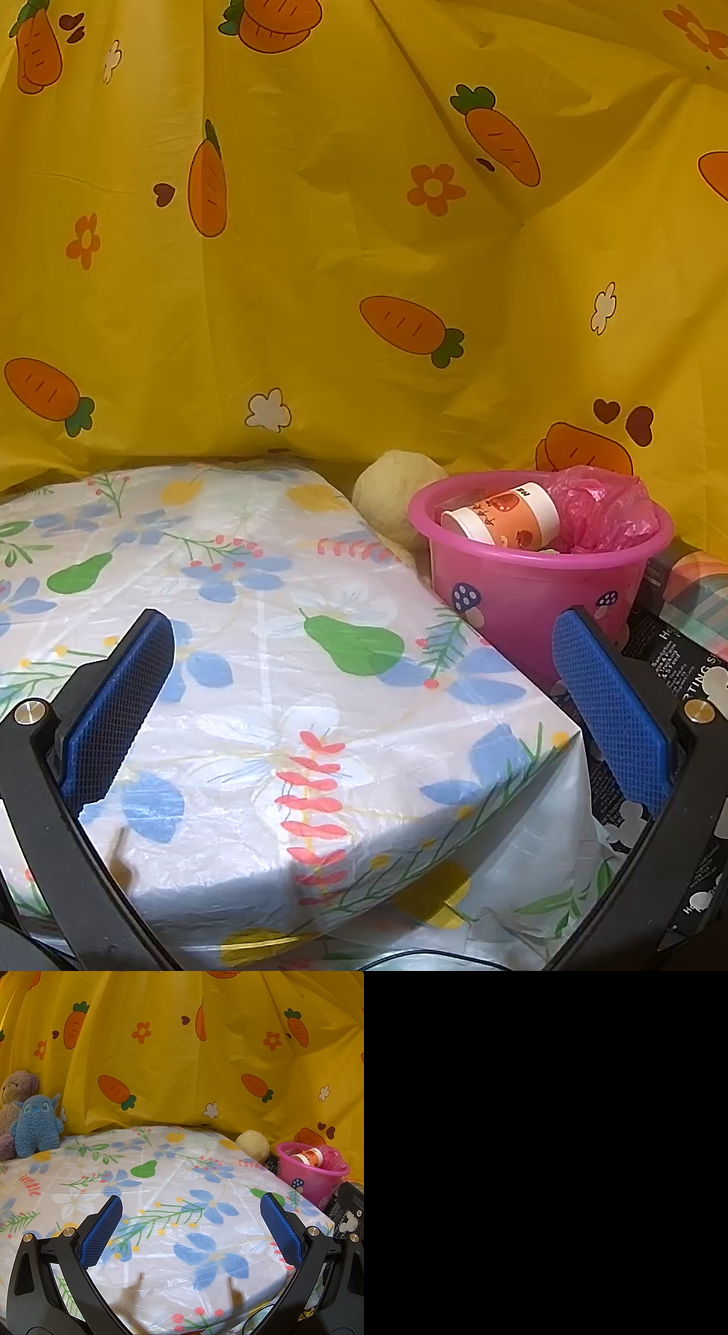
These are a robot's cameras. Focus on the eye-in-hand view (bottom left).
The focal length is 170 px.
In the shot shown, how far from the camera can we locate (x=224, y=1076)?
0.588 meters

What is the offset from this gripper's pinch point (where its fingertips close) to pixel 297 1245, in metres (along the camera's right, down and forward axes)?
(0.046, 0.011, -0.074)

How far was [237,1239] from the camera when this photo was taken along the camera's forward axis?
23.0cm

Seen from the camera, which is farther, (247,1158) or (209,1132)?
(209,1132)

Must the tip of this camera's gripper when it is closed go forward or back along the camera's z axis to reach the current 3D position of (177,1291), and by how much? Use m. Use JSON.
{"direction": "forward", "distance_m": 0.021}

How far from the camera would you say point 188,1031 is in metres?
0.421

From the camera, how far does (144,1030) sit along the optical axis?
0.463 m

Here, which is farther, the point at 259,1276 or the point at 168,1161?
the point at 168,1161

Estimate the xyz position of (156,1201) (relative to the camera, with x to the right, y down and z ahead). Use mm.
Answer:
(-47, 89, 301)

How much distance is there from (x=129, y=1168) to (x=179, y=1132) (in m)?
0.260

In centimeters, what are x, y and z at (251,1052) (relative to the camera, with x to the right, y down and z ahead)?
(27.4, -40.5, 56.5)

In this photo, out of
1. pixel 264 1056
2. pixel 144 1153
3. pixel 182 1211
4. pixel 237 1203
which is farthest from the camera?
pixel 264 1056

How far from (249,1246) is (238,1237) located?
0.076 feet

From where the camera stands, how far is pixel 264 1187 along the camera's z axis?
36.1 centimetres

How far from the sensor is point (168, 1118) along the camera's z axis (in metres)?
0.605

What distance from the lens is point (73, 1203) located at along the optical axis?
0.857ft

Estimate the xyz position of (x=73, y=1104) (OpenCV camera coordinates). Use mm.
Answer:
(-346, -149, 449)

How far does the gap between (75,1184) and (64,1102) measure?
313 mm

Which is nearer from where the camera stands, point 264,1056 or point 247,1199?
point 247,1199

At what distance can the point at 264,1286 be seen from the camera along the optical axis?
0.150 meters

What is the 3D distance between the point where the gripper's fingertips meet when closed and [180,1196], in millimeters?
198

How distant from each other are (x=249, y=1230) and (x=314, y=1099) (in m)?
0.595

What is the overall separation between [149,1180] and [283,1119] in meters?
0.655

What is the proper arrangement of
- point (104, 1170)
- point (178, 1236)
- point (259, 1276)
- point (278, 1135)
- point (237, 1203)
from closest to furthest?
point (259, 1276) → point (178, 1236) → point (237, 1203) → point (104, 1170) → point (278, 1135)

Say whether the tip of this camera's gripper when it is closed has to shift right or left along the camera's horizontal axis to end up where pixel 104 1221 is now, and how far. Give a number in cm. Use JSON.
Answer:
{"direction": "left", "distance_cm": 5.1}

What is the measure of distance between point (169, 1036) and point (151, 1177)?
1.381 ft

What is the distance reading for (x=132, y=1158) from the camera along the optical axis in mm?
443
